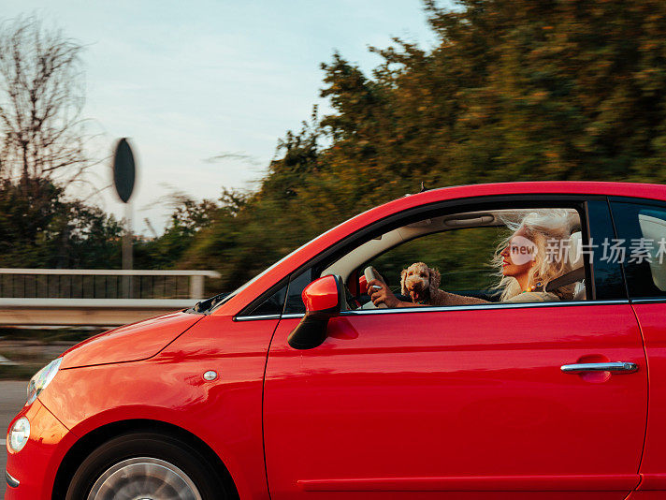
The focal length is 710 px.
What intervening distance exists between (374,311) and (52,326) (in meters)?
6.21

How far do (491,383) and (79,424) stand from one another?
159cm

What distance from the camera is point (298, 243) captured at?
8.94 m

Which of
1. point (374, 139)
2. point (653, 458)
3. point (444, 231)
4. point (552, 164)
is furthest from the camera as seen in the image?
point (374, 139)

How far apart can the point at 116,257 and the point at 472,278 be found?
9892mm

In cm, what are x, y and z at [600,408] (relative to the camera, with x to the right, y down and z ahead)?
(96, 57, 252)

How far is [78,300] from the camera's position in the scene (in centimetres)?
765

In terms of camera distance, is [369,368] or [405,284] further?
[405,284]

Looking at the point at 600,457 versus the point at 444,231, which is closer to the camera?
the point at 600,457

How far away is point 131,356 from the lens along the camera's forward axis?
113 inches

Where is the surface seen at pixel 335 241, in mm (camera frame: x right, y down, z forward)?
(10, -36, 2906)

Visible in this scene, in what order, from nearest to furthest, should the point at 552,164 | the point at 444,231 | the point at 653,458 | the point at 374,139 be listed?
1. the point at 653,458
2. the point at 444,231
3. the point at 552,164
4. the point at 374,139

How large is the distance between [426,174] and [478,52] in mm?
1922

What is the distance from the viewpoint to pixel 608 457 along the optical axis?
2531mm

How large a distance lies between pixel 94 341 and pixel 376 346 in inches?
50.8

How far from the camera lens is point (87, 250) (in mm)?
12627

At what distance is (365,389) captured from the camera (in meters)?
2.62

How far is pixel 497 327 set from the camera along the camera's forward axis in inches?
105

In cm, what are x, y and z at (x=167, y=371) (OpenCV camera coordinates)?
(-64, 47, 278)

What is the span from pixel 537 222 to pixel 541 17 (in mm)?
6721

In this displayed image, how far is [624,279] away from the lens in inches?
107

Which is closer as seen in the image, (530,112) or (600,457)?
(600,457)

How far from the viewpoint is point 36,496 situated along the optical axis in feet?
9.32
